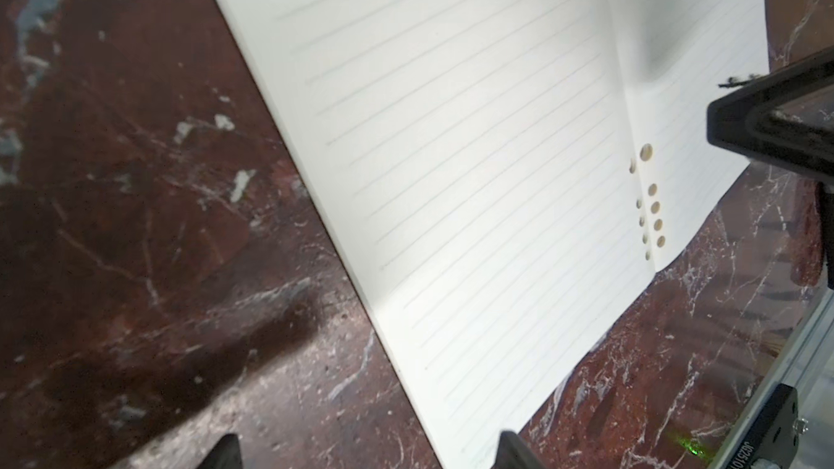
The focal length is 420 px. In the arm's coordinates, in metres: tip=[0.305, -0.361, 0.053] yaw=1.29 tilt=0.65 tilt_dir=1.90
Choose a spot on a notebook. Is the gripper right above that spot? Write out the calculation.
Notebook: pixel (450, 102)
Where the gripper would land: (307, 383)
Error right in the picture ≈ 0.052 m
Error up in the picture ≈ 0.080 m
Picture right, in the arm's axes = (cos(yaw), sin(yaw)) = (cos(1.29), sin(1.29)) = (0.277, 0.961)
Picture up, in the arm's axes = (-sin(yaw), cos(yaw)) = (-0.961, 0.277)
Move = error right × picture right + error up × picture up = 0.052 × (0.277, 0.961) + 0.080 × (-0.961, 0.277) = (-0.062, 0.072) m
Target = tip + move = (0.305, -0.361) + (-0.062, 0.072) = (0.243, -0.289) m
Length of the move = √((-0.062)² + 0.072²) = 0.095 m
Lined up (within 0.02 m)? 0.095 ≥ 0.02, so no
